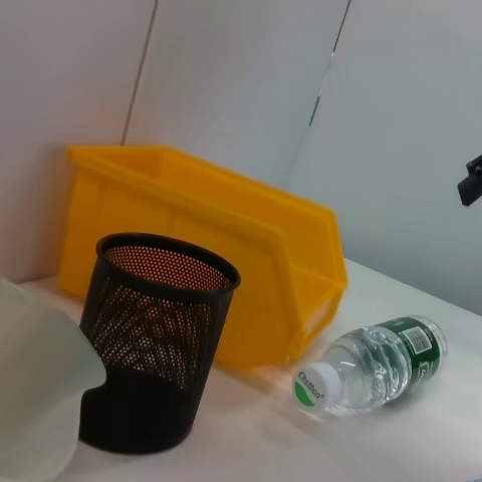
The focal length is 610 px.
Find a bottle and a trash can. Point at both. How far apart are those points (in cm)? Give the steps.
Bottle: at (378, 362), depth ~ 45.9 cm
Trash can: at (159, 296), depth ~ 31.7 cm
Offset across the image ~ 14.2 cm
Depth offset = 45.9 - 31.7 = 14.2 cm
Total distance = sqrt(offset across the image**2 + depth offset**2) = sqrt(14.2**2 + 14.2**2) = 20.1 cm
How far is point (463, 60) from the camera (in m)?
0.830
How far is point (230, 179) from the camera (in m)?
0.567
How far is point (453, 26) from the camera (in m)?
0.824
